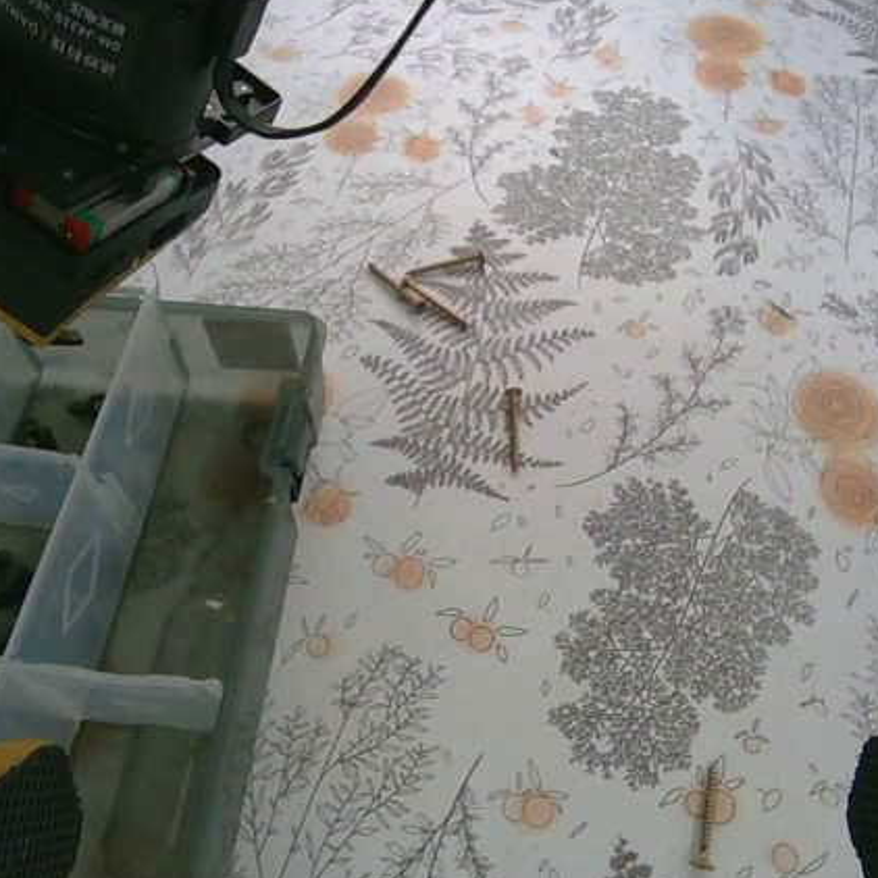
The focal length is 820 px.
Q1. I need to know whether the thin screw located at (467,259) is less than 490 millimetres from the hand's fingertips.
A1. Yep

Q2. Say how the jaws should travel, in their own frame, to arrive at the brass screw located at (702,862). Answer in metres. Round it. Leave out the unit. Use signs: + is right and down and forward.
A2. [0.08, 0.15, 0.11]

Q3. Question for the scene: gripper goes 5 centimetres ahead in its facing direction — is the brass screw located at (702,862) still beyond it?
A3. Yep

